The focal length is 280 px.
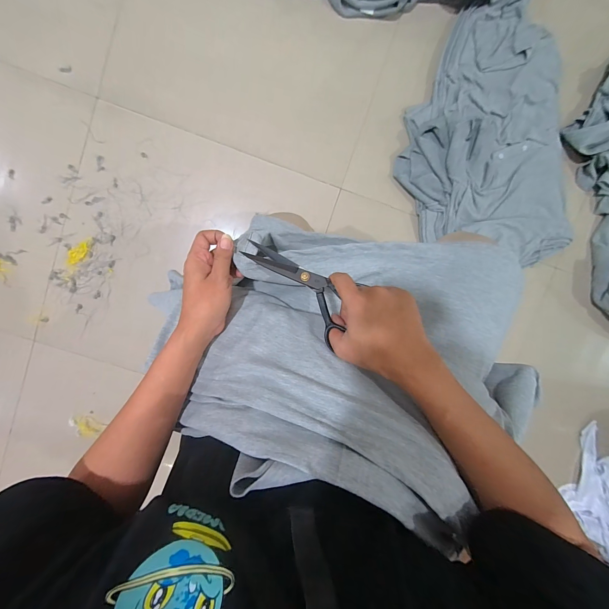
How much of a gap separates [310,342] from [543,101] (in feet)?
2.57

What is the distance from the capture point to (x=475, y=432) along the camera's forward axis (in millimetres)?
309

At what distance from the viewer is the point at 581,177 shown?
2.329ft

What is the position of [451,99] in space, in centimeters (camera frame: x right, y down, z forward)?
(33.3, -46.5, 65.1)

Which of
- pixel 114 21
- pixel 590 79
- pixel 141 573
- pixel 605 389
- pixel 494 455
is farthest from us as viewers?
pixel 605 389

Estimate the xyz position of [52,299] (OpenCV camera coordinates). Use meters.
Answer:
(-0.619, -0.012, 0.682)

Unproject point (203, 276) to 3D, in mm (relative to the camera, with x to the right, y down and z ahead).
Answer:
(-130, -36, 360)

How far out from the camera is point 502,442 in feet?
1.03

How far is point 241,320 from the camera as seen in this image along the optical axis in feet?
1.35

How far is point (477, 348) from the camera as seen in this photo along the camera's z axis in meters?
0.43

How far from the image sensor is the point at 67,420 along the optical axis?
0.70m

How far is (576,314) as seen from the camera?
0.77m

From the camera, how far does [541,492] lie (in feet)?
1.01

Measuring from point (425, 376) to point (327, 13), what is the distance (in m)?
0.80

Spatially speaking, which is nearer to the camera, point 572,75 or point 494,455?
point 494,455

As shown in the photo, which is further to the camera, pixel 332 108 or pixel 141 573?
pixel 332 108

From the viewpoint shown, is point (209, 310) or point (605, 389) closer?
point (209, 310)

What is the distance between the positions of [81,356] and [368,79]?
3.171 ft

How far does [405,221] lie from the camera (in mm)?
716

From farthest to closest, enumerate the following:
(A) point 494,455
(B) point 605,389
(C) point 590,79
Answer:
(B) point 605,389 > (C) point 590,79 > (A) point 494,455

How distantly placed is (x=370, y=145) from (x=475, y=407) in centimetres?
61.2

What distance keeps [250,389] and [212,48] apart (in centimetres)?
76.7

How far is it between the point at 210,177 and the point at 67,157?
12.96 inches
